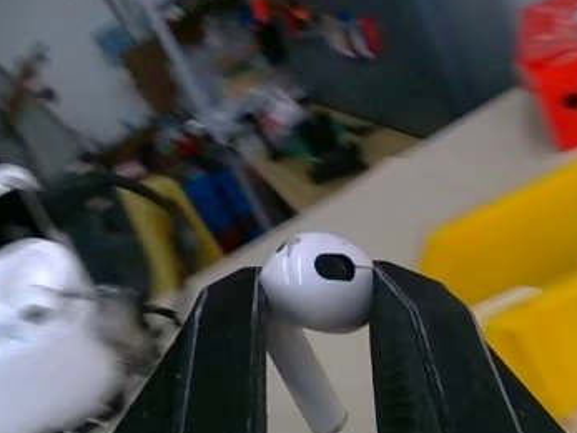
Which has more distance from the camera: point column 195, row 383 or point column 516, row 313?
point column 516, row 313
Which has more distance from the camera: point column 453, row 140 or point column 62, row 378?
point column 453, row 140
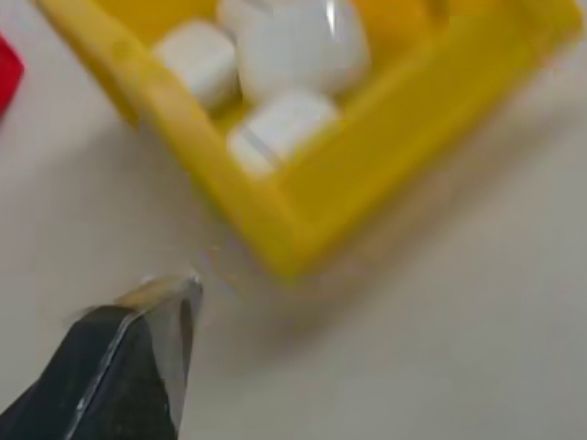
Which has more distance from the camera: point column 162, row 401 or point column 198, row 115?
point column 198, row 115
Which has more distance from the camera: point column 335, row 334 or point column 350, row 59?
point column 350, row 59
